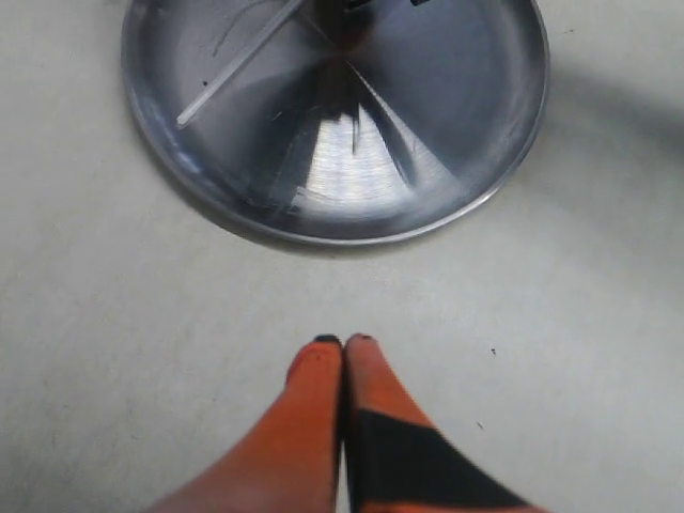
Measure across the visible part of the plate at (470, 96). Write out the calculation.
Physical span ≈ 24.0 cm
Edge pixels: (135, 123), (539, 123)
Span in the image = 539 - 135 = 404 px
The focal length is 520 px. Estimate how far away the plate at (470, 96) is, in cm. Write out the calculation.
Distance from the camera = focal length × physical span / span in the image = 520 × 24.0 / 404 = 30.9 cm
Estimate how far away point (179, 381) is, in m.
0.27
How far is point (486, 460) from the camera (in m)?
0.27
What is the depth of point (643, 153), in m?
0.33
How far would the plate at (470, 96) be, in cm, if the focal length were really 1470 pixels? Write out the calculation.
Distance from the camera = focal length × physical span / span in the image = 1470 × 24.0 / 404 = 87.3 cm
